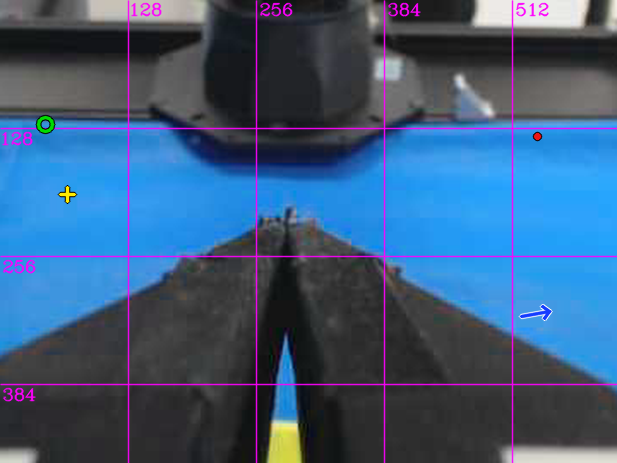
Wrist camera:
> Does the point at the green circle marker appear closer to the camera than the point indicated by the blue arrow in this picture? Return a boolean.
False
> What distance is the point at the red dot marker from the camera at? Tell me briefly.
I'd estimate 75.7 centimeters.
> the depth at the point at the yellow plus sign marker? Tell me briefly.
67.8 centimeters, roughly.
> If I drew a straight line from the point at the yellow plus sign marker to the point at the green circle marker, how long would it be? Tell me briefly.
About 8.5 centimeters.
